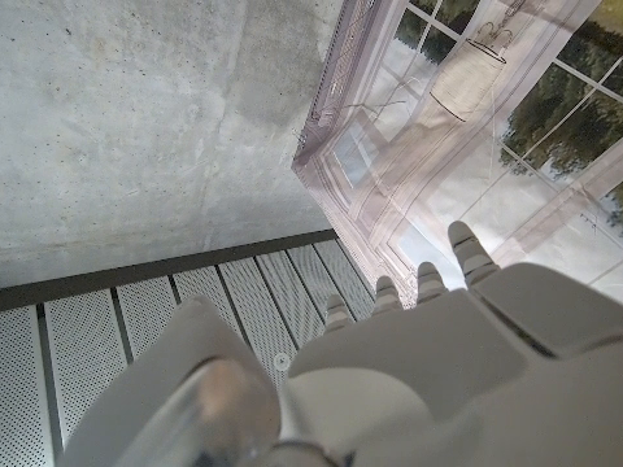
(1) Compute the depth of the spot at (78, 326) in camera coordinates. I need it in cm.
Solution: It's roughly 110.2 centimeters from the lens.
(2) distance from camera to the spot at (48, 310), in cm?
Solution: About 109.9 centimeters from the camera.
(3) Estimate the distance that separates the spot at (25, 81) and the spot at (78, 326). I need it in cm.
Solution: Estimated: 74.1 centimeters.
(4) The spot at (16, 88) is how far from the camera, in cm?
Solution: Maybe 72.2 centimeters.
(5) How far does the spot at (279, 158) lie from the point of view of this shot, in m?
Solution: The depth is 1.255 meters.
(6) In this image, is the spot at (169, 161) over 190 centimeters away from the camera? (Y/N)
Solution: N
